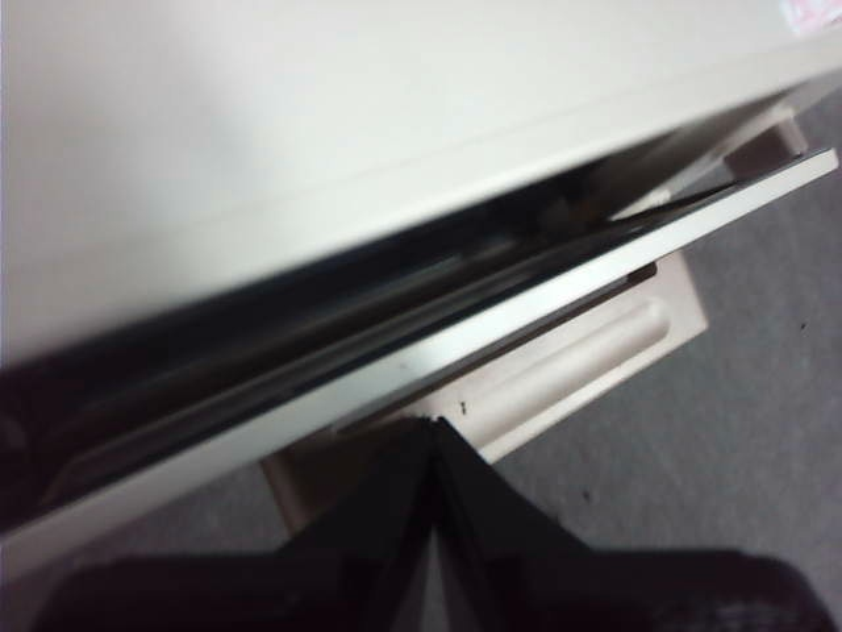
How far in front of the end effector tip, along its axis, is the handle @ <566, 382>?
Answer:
1 inch.
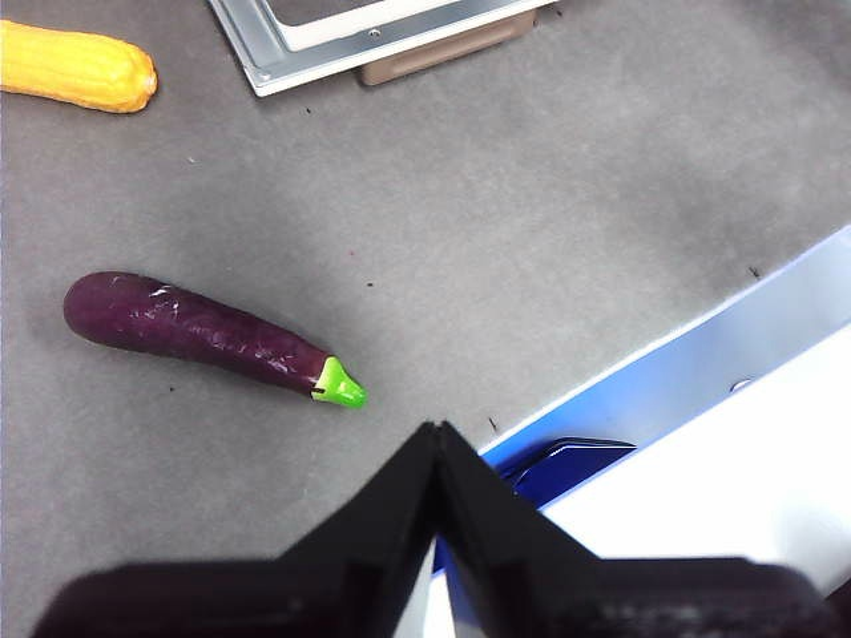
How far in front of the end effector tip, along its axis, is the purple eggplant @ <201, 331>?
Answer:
7 inches.
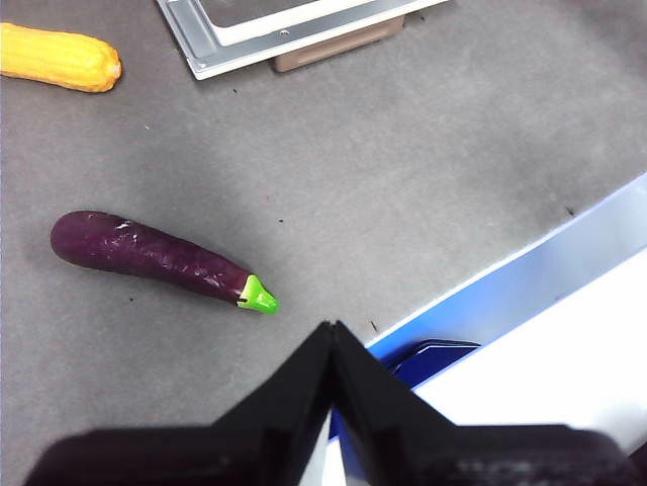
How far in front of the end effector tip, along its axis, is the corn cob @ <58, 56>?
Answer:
12 inches.
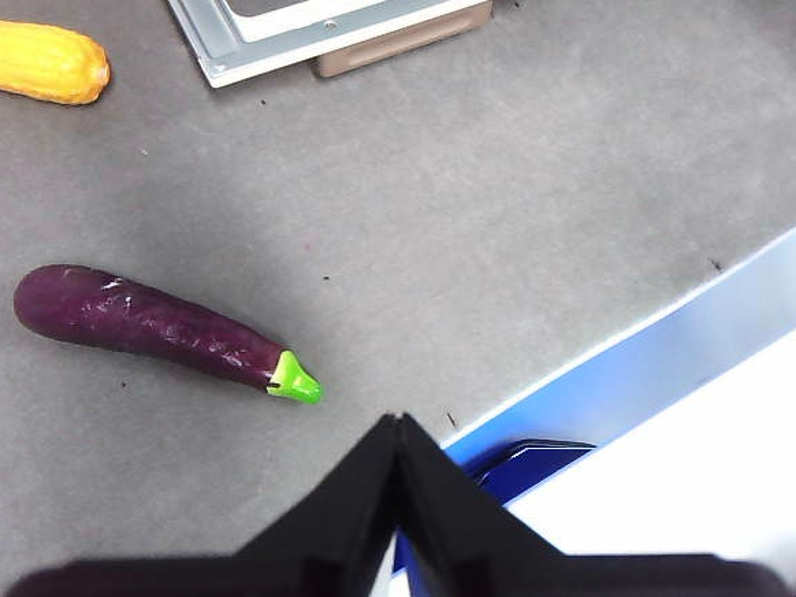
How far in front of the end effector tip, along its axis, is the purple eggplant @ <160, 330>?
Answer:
8 inches.
